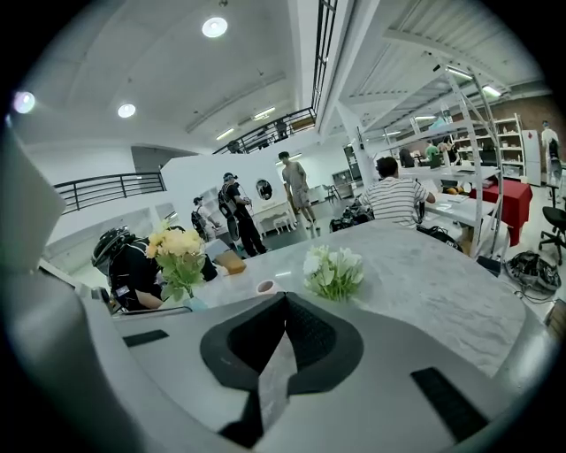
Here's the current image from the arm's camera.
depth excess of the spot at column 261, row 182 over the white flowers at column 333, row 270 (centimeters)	322.4
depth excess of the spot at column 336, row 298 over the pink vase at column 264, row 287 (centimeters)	4.3
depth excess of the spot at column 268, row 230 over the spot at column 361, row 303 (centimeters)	325.0
